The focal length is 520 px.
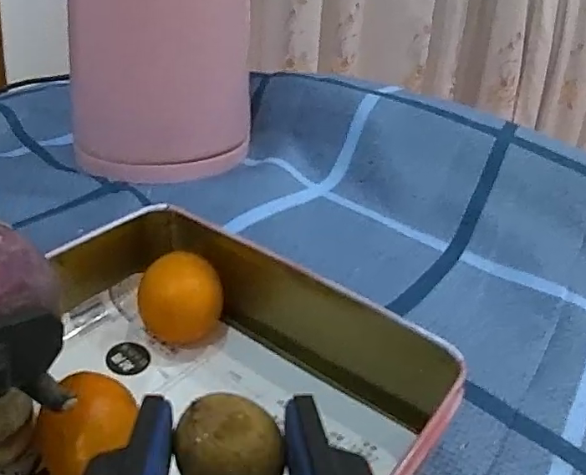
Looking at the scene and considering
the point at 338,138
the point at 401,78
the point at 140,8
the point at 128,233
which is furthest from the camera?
the point at 401,78

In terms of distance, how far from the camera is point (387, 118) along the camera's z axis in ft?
1.199

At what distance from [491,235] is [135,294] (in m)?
0.216

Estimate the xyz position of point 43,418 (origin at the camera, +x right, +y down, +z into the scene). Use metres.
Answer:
(-0.076, 0.055, 0.137)

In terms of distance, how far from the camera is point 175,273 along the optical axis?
0.652 ft

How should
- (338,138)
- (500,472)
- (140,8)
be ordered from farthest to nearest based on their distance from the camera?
(338,138)
(140,8)
(500,472)

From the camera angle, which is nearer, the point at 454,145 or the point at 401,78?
the point at 454,145

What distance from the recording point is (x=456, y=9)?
1146 millimetres

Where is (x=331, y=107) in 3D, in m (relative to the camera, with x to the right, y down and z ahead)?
(0.031, -0.101, 0.388)

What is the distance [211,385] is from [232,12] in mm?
249

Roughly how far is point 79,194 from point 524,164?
299 millimetres

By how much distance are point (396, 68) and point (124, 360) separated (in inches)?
44.31

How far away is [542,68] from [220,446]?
4.959ft

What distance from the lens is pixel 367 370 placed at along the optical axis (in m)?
0.184

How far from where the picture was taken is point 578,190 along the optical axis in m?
0.304

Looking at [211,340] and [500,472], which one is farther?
[211,340]

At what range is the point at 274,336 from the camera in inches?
8.30

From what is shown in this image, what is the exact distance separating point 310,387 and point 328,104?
0.254 m

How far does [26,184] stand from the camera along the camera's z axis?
1.051 feet

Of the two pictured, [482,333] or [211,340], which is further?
[482,333]

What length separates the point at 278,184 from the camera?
1.119ft

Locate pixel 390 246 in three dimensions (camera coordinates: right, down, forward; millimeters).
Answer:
(58, 5, 300)

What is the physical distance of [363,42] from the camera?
1.133 m
